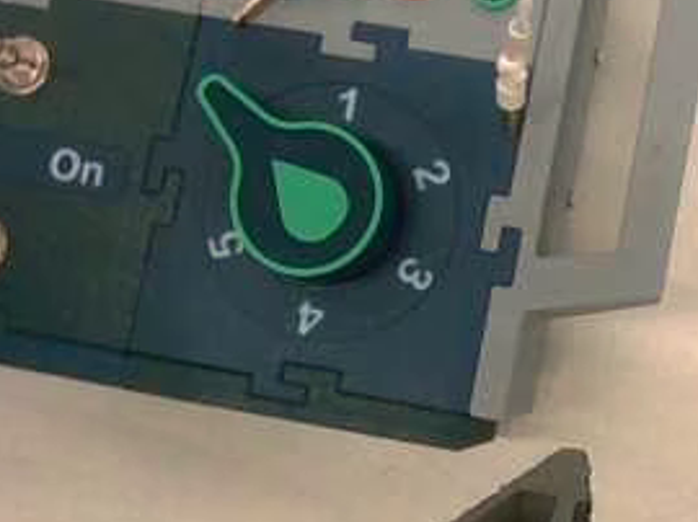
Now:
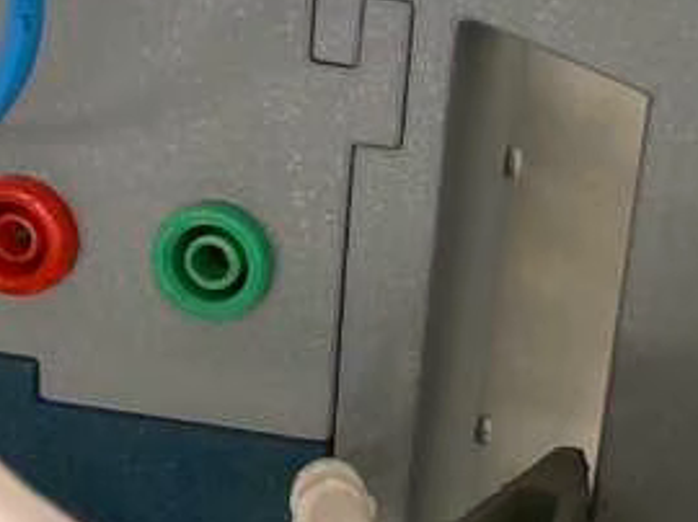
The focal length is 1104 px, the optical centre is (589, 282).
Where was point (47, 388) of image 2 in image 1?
[411, 43]
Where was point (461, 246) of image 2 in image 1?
[595, 3]
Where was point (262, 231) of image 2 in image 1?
out of view
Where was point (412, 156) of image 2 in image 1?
out of view
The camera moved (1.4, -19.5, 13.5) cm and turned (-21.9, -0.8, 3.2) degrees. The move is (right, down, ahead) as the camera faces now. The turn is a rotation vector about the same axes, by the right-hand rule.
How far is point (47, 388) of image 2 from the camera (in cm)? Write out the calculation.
Same point in image 1: (411, 43)
Lens distortion: small
Corrected for the turn = (411, 43) rotated by (21.9, 0.8, -3.2) degrees = (368, -451)
Shift in y = -451 - 388 = -839 px
Pixels from centre = -451 - 282 = -733 px
Depth = (focal length * move down - pixels from centre * move ahead) / shift = (1104 * (-19.5) - (-733) * 13.5) / (-839) = (-21528 - (-9895.5)) / (-839) = -11632.5 / (-839) = 13.9 cm
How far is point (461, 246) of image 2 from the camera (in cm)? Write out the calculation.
Same point in image 1: (595, 3)
Lens distortion: small
Corrected for the turn = (595, 3) rotated by (21.9, 0.8, -3.2) degrees = (581, -523)
Shift in y = -523 - 246 = -769 px
Pixels from centre = -523 - 282 = -805 px
Depth = (focal length * move down - pixels from centre * move ahead) / shift = (1104 * (-19.5) - (-805) * 13.5) / (-769) = (-21528 - (-10867.5)) / (-769) = -10660.5 / (-769) = 13.9 cm
